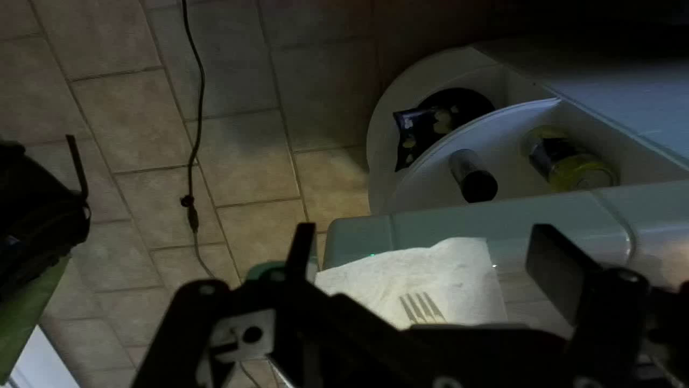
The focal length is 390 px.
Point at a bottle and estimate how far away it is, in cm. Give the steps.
Pixel: (566, 163)
Edges: (551, 186), (581, 146)
Apparent size = sqrt((581 - 551)**2 + (186 - 146)**2) = 50 px
Real size ~ 6.3 cm
Depth = focal length * real size / apparent size = 390 * 6.3 / 50 = 49.1 cm
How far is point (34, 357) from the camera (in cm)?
165.1
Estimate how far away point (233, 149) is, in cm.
124.5
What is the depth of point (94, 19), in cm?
108.2
